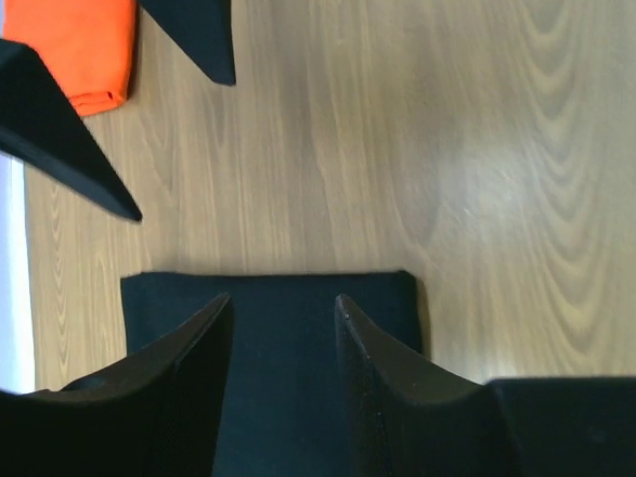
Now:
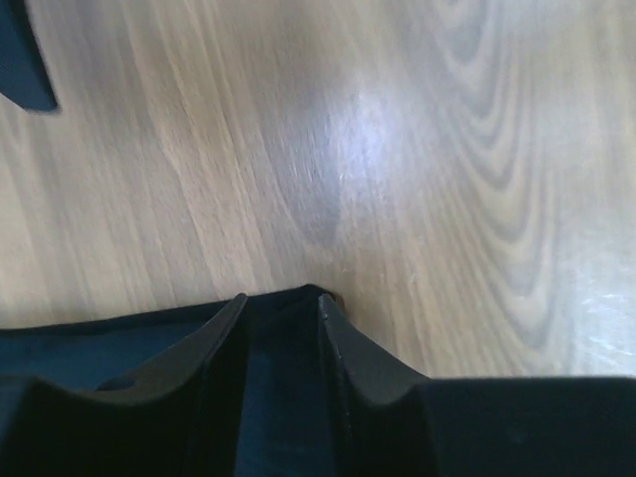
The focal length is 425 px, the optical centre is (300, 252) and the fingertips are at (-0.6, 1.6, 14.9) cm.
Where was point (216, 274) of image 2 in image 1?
[339, 255]
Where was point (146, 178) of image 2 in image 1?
[301, 180]
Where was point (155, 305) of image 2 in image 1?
[291, 270]
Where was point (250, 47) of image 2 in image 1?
[390, 96]
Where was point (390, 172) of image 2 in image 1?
[480, 197]
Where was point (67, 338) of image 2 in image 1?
[213, 286]
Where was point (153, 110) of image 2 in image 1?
[314, 133]
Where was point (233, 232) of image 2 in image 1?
[356, 226]
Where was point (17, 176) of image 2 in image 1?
[215, 168]
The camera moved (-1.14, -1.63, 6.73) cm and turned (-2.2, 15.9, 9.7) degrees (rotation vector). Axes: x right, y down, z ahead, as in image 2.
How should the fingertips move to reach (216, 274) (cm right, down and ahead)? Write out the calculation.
Same point in image 1: (339, 255)
Lens distortion: small
Corrected for the turn = (339, 255) rotated by (2.2, -15.9, -9.7) degrees = (219, 242)
Parallax in y = 242 − 274 = -32 px
Pixels from centre = 242 − 252 = -10 px
Depth = (focal length × move down − pixels from centre × move ahead) / parallax = (425 × (-1.63) − (-10) × 6.73) / (-32) = (-692.75 − (-67.3)) / (-32) = -625.45 / (-32) = 19.5 cm
Right of the camera = (x − centre x) × depth / focal length = (216 − 300) × 19.5 / 425 = -3.9 cm
Down from the camera = (y − centre y) × depth / focal length = (274 − 252) × 19.5 / 425 = 1.0 cm
From the fingertips = (right, down, depth) − fingertips = (-3.9, 1.0, 19.5) − (-0.6, 1.6, 14.9) = (-3.3, -0.6, 4.6) cm
If I closed now, would that point be between the fingertips? no
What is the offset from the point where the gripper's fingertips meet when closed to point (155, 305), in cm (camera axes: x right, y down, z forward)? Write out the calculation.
Same point in image 1: (291, 270)
Lens distortion: small
Corrected for the turn = (291, 270) rotated by (2.2, -15.9, -9.7) degrees = (172, 266)
Parallax in y = 266 − 305 = -39 px
Pixels from centre = 266 − 252 = 14 px
Depth = (focal length × move down − pixels from centre × move ahead) / parallax = (425 × (-1.63) − 14 × 6.73) / (-39) = (-692.75 − 94.22) / (-39) = -786.97 / (-39) = 20.2 cm
Right of the camera = (x − centre x) × depth / focal length = (155 − 300) × 20.2 / 425 = -6.9 cm
Down from the camera = (y − centre y) × depth / focal length = (305 − 252) × 20.2 / 425 = 2.5 cm
From the fingertips = (right, down, depth) − fingertips = (-6.9, 2.5, 20.2) − (-0.6, 1.6, 14.9) = (-6.3, 0.9, 5.3) cm
If I closed now, would that point be between the fingertips? no
